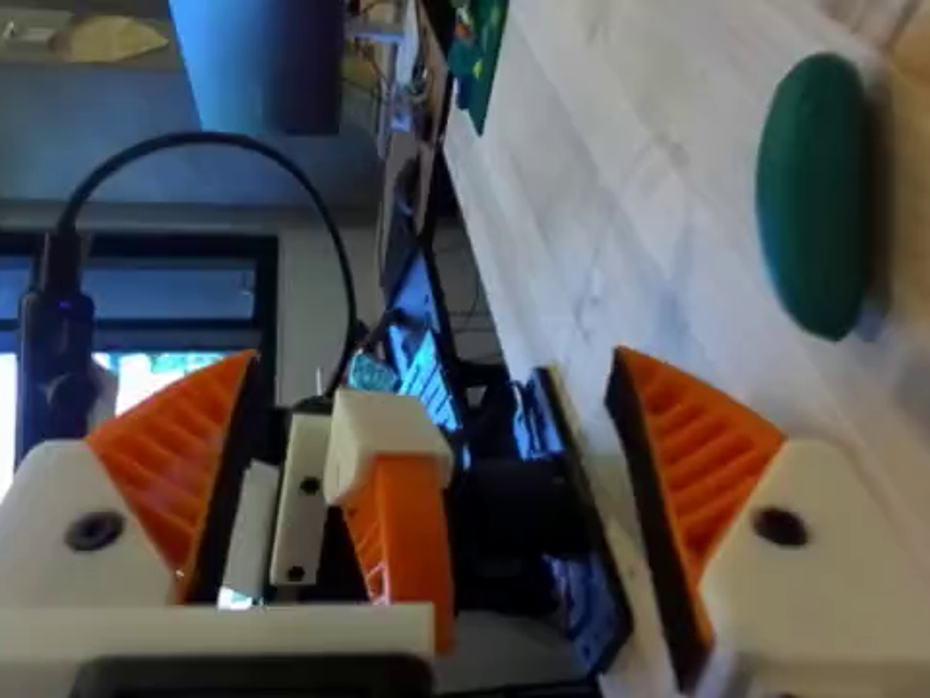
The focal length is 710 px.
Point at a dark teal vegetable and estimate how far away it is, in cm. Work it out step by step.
Position in the image: (820, 194)
Edges: (813, 55), (813, 332)
Size in the image = 332 - 55 = 277 px
Physical size ≈ 9.0 cm
Distance from the camera = focal length * physical size / size in the image = 710 * 9.0 / 277 = 23.1 cm
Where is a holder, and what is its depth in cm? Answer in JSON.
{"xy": [376, 444], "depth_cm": 22.2}
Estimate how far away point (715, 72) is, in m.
0.321
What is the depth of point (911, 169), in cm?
22.0
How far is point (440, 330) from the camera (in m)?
0.816
